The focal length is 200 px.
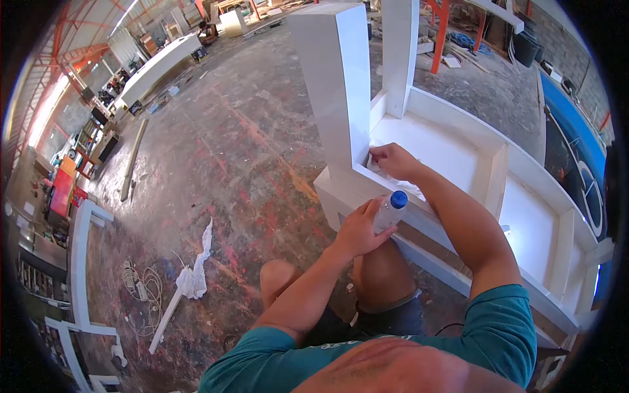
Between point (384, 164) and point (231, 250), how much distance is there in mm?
962

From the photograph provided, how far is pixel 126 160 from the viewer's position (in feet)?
6.224

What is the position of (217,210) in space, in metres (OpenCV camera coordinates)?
(-0.607, 0.123, 1.189)

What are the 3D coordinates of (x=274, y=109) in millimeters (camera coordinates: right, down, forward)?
(-310, -658, 1514)

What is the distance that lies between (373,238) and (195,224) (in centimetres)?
120.6

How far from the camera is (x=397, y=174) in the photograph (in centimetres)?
40.1

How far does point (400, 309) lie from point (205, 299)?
1039 millimetres

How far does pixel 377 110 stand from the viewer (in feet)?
1.977

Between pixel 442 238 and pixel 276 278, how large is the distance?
420mm

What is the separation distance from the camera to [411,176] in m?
0.388

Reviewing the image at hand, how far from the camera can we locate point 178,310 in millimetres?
889

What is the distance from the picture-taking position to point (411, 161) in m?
0.386

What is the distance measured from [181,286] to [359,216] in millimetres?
1185

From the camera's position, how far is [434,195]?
351 mm

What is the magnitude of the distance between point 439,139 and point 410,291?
474 millimetres

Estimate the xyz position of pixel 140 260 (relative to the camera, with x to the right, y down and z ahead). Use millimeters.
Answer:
(-1403, 566, 1123)

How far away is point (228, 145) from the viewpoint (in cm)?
144.5

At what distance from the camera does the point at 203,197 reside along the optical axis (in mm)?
1261
